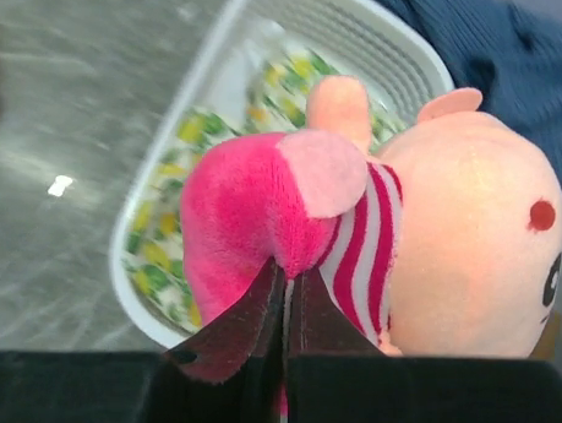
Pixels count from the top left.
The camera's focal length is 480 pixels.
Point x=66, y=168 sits 42.6 cm from the camera.
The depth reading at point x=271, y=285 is 11.7 cm.
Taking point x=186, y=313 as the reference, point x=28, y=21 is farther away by 7.2 cm.
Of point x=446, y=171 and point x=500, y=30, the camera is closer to point x=446, y=171.
